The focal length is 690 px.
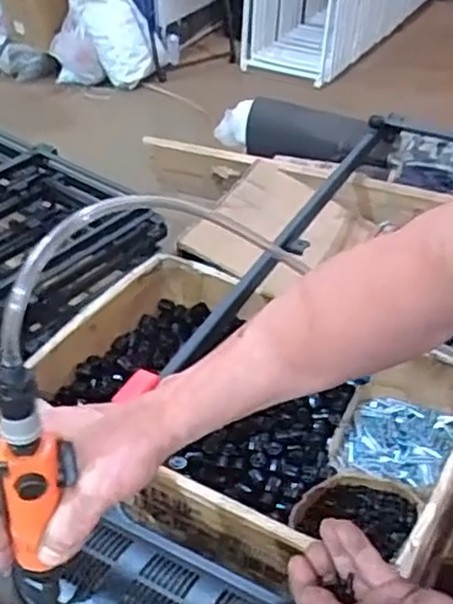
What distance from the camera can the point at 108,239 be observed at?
6.409ft

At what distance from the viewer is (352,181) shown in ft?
3.88

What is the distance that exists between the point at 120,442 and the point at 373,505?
1.472 feet

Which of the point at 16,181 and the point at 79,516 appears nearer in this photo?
the point at 79,516

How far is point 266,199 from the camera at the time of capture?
122.7cm

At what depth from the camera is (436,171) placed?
3.970ft

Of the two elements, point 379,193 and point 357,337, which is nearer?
point 357,337

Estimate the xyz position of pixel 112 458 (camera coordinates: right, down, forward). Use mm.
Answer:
(-78, 107, 467)

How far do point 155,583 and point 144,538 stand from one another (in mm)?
41

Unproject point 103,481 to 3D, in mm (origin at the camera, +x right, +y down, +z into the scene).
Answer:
(-83, 121, 458)

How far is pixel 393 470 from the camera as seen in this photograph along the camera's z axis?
0.87 meters

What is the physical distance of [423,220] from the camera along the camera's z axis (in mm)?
470

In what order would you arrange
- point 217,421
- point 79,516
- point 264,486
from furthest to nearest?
point 264,486 → point 217,421 → point 79,516

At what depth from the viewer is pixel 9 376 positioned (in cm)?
39.2

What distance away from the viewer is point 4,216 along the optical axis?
238.1 centimetres

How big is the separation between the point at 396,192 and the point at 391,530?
0.61 meters

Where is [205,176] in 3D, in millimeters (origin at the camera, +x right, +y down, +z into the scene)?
(-41, -246, 1368)

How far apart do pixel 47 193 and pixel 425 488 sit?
69.81 inches

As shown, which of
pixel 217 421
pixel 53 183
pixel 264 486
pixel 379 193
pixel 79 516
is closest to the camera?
pixel 79 516

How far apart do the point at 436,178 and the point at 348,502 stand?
634 millimetres

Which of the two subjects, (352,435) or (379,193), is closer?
(352,435)

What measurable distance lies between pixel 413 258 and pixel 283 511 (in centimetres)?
46.1

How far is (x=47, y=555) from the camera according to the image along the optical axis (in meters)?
0.46
